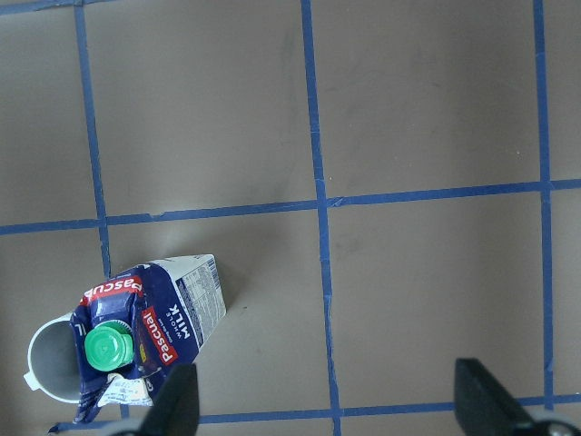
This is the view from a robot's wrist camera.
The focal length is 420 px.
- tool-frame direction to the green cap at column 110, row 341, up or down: down
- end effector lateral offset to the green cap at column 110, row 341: left: 12.9 cm
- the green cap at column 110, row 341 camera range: 26.8 cm
